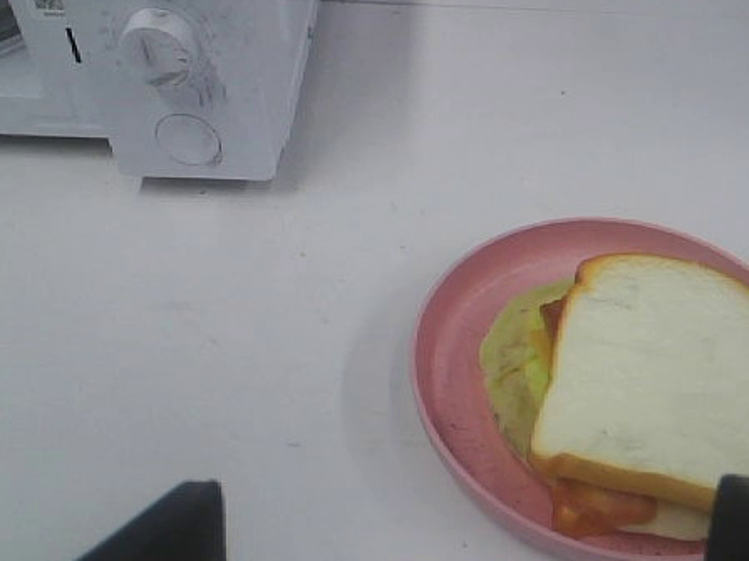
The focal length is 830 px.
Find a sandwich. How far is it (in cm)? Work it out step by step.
Position in the image: (632, 370)
Endpoints: (598, 256), (685, 540)
Size in pixels = sqrt((685 - 598)^2 + (540 - 256)^2) = 297 px
Real size ≈ 14.6 cm
Depth = focal length * real size / size in pixels = 830 * 14.6 / 297 = 40.8 cm
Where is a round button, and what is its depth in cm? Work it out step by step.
Position in the image: (186, 136)
Endpoints: (156, 139), (218, 139)
Size in pixels = 218 - 156 = 62 px
Real size ≈ 3.6 cm
Depth = focal length * real size / size in pixels = 830 * 3.6 / 62 = 48.2 cm
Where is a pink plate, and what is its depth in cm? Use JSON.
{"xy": [521, 260], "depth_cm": 48.2}
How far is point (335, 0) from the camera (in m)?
0.695
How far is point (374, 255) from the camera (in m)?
0.502
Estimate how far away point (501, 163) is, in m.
0.566
